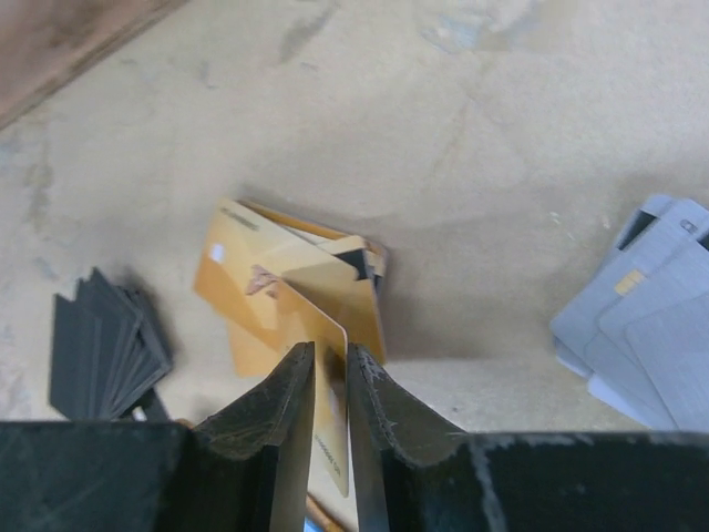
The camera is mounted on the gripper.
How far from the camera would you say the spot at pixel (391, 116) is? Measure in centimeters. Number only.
20.5

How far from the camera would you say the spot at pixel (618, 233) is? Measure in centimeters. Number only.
16.5

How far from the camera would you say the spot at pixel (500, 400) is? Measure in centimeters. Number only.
18.9

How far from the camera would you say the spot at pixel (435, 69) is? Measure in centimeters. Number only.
19.3

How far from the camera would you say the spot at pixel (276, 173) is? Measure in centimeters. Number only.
23.8

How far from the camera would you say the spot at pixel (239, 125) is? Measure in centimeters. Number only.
24.8

